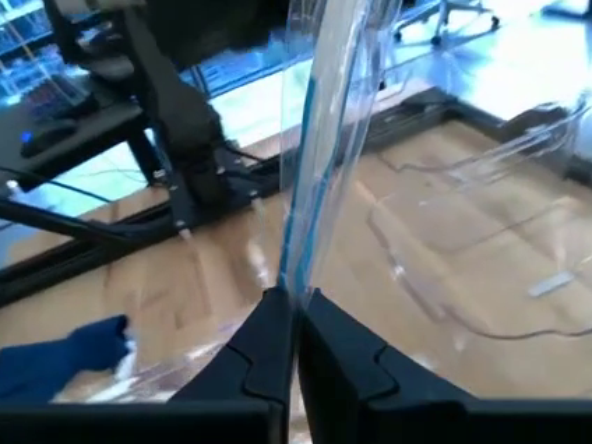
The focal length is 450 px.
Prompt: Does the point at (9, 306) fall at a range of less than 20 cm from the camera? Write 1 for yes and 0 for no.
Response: 0

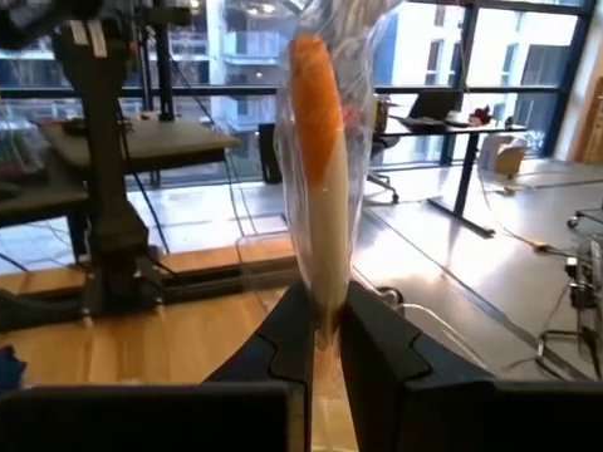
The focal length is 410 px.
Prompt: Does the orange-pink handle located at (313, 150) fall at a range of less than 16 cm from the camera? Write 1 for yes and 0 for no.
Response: 1

